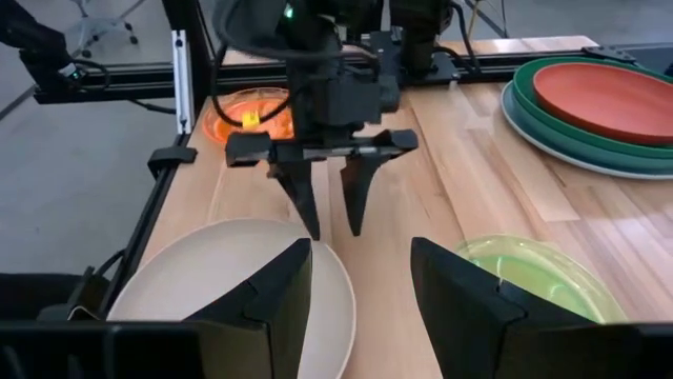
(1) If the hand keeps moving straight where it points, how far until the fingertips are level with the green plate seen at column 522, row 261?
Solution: 18.6 cm
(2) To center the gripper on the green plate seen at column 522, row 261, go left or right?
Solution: Right
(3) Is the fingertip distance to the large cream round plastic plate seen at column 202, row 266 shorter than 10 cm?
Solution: Nope
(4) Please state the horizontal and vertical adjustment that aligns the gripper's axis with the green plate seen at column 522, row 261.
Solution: 16.9 cm to the right, 12.1 cm down
